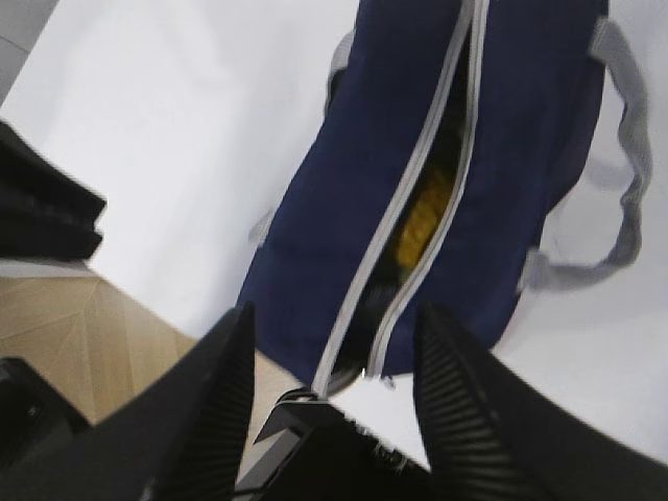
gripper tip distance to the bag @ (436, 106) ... 15.5 centimetres
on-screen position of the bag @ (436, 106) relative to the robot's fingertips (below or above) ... above
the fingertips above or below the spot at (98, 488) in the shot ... above
